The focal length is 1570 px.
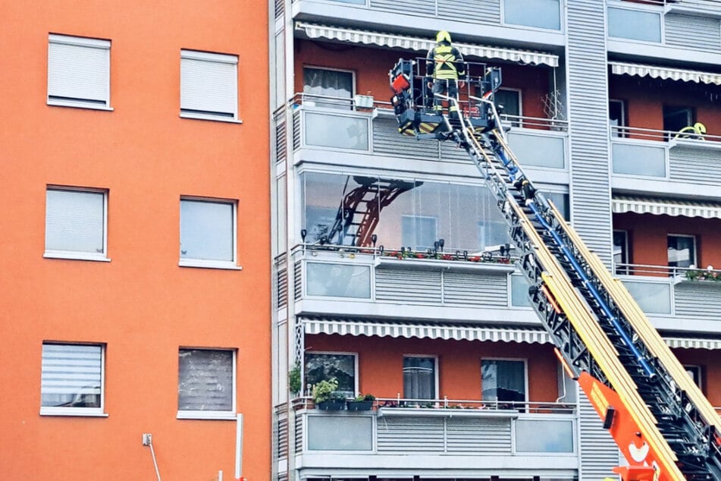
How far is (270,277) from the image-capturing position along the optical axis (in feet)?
104

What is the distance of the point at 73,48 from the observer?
3098 centimetres

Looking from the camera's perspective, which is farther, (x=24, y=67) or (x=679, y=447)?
(x=24, y=67)

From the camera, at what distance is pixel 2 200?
2970cm

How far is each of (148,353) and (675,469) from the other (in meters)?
11.7

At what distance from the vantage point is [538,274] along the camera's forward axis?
26.4 metres

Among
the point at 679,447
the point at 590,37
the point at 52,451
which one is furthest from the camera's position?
the point at 590,37

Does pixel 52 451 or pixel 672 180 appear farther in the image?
pixel 672 180

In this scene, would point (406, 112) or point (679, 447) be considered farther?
point (406, 112)

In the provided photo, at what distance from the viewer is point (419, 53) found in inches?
1334

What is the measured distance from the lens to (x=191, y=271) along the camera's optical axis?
30922 mm

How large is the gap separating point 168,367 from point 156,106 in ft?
17.3

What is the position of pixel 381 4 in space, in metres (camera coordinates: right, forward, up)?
(0.44, 32.56, 4.89)

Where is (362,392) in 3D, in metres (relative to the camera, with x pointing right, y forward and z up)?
(0.05, 31.78, -3.08)

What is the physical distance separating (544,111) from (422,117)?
5018 mm

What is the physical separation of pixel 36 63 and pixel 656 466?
48.8 feet

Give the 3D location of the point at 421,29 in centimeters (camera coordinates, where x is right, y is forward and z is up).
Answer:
(129, 3294, 442)

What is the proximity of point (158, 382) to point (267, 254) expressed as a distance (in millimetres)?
3569

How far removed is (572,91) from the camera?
34.2 meters

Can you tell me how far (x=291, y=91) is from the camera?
104ft

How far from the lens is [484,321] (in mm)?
31922

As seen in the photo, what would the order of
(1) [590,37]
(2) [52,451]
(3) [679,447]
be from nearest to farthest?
(3) [679,447], (2) [52,451], (1) [590,37]

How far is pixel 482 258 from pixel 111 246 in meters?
7.54
